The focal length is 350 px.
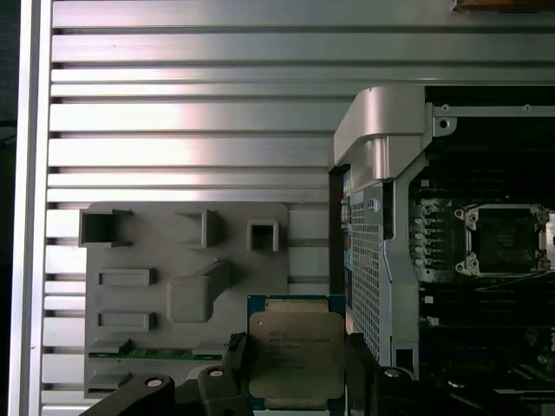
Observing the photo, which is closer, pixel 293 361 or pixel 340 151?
pixel 293 361

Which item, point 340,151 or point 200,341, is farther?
point 200,341

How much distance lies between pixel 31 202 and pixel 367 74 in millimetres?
403

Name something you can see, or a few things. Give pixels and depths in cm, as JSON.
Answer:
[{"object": "cpu", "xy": [296, 351], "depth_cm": 15.2}]

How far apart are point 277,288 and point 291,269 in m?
0.025

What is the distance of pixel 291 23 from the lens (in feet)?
1.261

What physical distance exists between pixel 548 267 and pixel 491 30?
0.264 m

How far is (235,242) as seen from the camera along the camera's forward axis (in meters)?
0.370

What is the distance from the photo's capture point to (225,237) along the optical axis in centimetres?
37.0

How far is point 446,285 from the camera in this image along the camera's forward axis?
0.349m

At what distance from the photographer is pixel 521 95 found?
20.6cm

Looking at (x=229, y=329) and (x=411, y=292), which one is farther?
(x=229, y=329)

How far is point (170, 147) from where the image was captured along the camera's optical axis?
1.251 feet

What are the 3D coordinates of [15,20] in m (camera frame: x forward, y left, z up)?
(1.280, 0.978, 0.718)

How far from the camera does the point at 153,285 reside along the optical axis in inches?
14.50

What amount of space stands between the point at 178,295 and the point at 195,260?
0.142 metres

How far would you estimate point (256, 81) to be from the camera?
1.255 feet

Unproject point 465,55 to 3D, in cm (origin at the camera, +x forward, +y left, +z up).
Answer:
(38.0, -21.1, 17.4)
